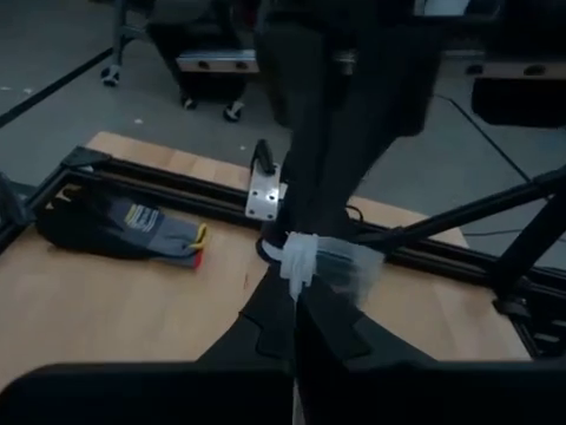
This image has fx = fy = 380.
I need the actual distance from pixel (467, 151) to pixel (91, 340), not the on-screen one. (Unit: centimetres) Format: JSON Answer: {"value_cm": 367.7}
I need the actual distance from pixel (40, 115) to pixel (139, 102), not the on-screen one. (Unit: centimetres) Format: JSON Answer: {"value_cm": 65.1}
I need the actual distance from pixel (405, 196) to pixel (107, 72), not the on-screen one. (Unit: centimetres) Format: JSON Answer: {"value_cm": 226.9}
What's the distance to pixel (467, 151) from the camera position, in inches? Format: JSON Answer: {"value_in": 137.8}
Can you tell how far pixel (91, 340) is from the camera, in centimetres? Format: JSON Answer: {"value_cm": 38.5}
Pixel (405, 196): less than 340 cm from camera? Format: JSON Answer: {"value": true}
